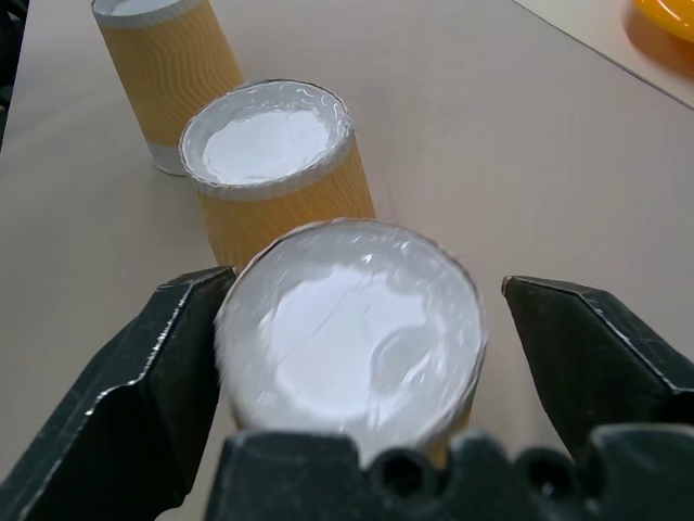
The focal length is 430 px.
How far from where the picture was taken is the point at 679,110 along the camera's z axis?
0.833ft

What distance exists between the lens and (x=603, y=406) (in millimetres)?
67

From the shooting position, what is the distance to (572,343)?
7.5 cm

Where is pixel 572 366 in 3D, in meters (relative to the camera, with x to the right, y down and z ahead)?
(0.041, 0.019, 0.075)

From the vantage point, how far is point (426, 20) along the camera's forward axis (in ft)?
1.20

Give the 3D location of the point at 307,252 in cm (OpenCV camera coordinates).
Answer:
(-0.7, -0.1, 8.6)

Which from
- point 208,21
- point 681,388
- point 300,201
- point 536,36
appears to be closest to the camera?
point 681,388

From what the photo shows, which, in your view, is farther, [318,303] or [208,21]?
[208,21]

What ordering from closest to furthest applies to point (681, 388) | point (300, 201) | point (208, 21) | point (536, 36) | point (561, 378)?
point (681, 388) → point (561, 378) → point (300, 201) → point (208, 21) → point (536, 36)

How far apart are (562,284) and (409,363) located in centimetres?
3.6

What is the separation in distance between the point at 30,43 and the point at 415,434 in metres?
0.53

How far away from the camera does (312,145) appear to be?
0.13 metres

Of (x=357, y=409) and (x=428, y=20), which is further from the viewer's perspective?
(x=428, y=20)

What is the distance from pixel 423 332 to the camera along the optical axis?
7.9 centimetres

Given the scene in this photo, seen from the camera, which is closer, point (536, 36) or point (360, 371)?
point (360, 371)

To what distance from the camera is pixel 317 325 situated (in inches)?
3.08

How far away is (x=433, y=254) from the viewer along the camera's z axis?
0.09 meters

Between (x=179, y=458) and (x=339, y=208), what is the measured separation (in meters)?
0.09

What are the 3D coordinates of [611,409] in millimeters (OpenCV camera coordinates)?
(42, 23, 66)

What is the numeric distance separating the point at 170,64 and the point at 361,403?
201 millimetres

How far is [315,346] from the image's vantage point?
0.249 feet

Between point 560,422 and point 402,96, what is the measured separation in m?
0.26

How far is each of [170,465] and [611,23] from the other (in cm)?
40.5
